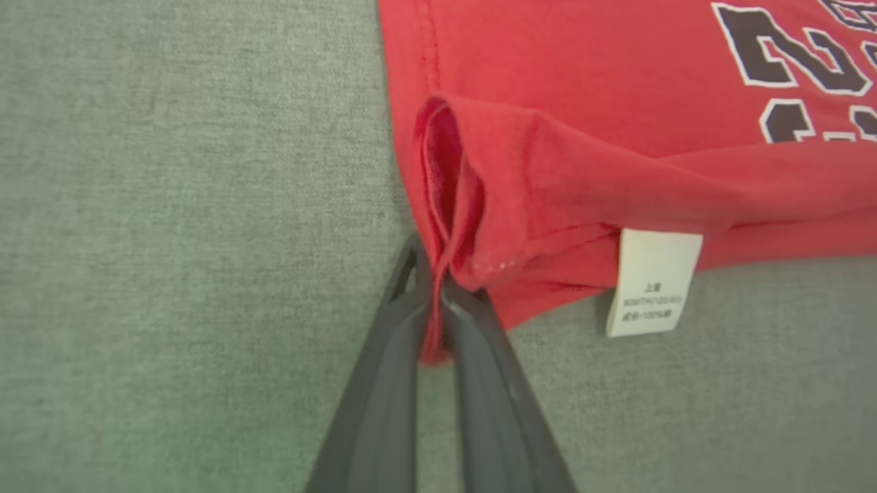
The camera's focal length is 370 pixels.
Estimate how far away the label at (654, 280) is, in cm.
10.9
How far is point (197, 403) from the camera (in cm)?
8.7
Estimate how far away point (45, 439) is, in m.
0.080
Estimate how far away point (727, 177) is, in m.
0.120
